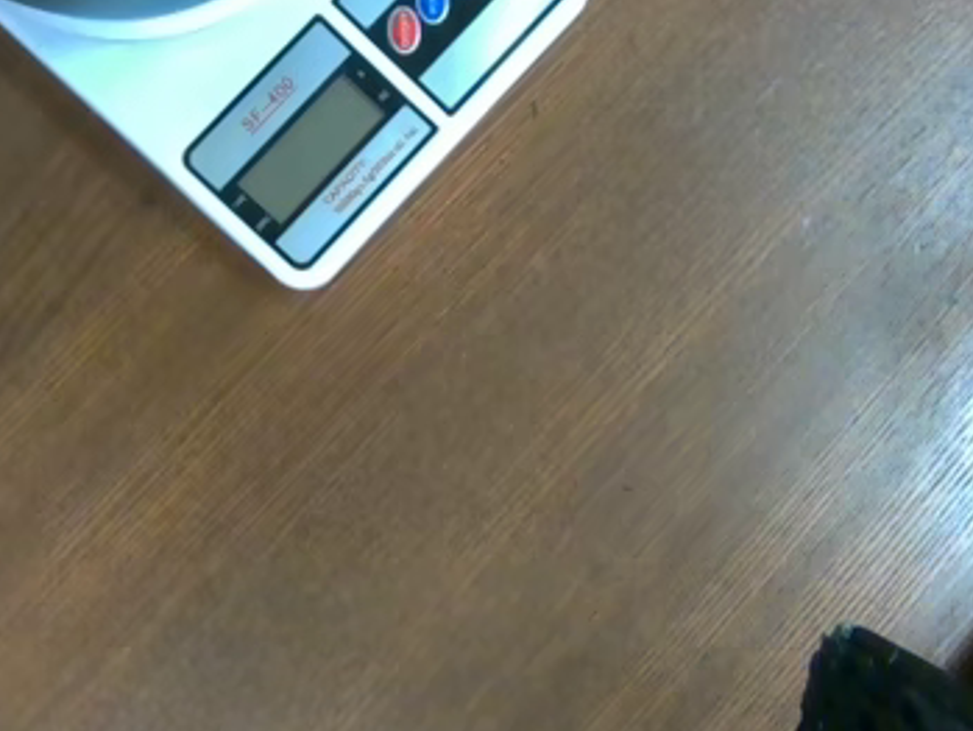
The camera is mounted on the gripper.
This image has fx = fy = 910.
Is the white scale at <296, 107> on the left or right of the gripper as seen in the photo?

Left.

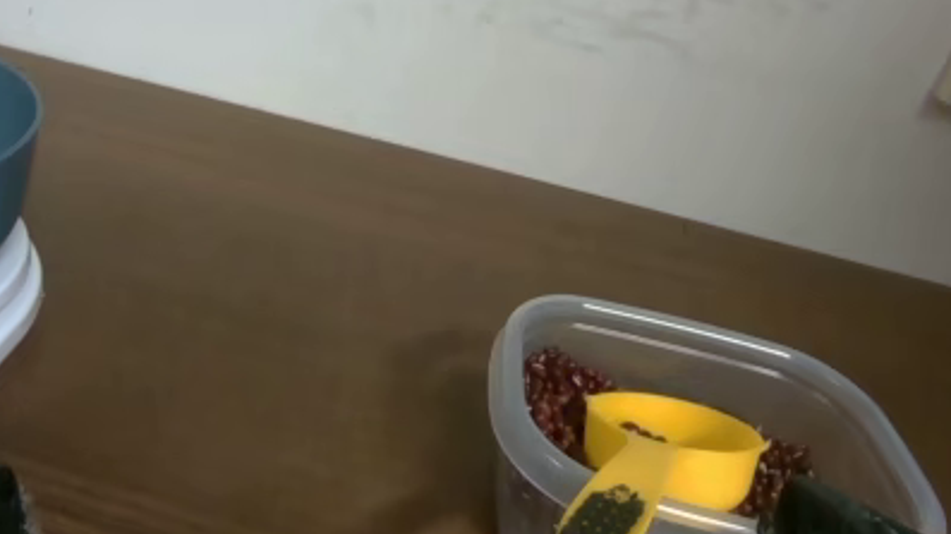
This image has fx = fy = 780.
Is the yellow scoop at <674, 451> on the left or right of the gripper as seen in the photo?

Right.

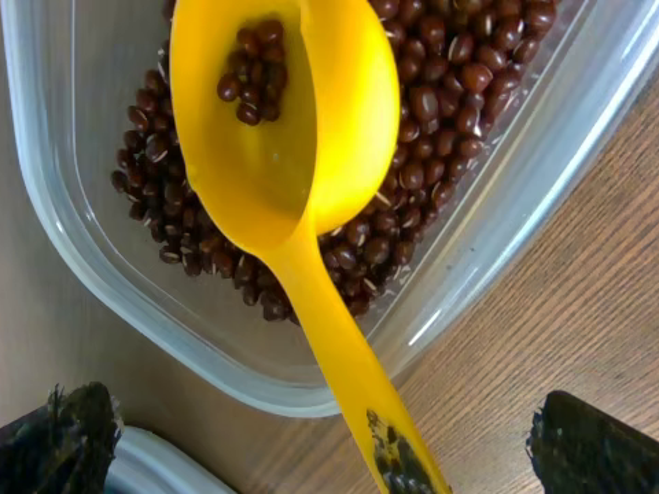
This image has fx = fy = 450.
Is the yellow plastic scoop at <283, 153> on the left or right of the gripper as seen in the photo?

Left.

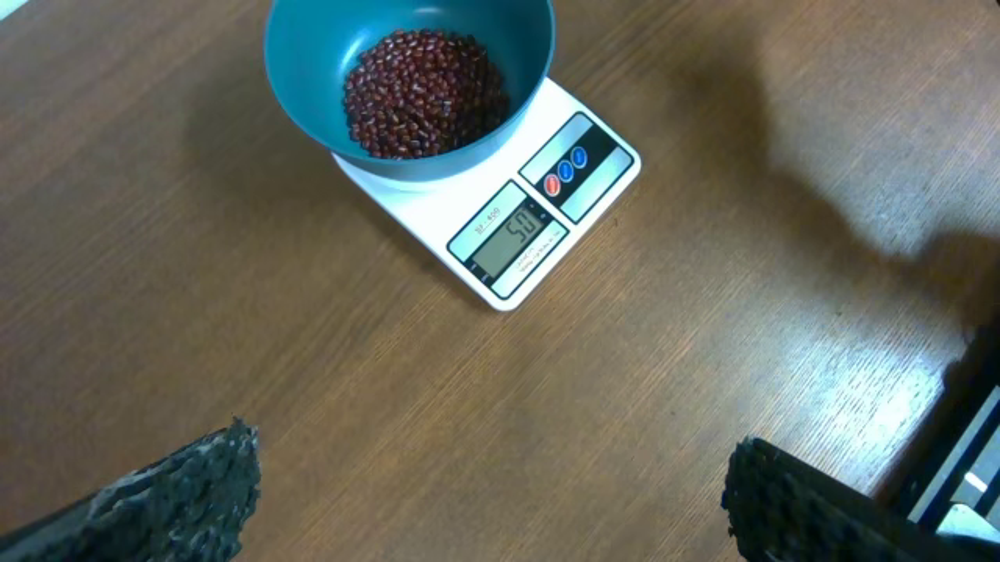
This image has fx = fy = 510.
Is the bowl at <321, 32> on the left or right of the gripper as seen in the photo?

Left.

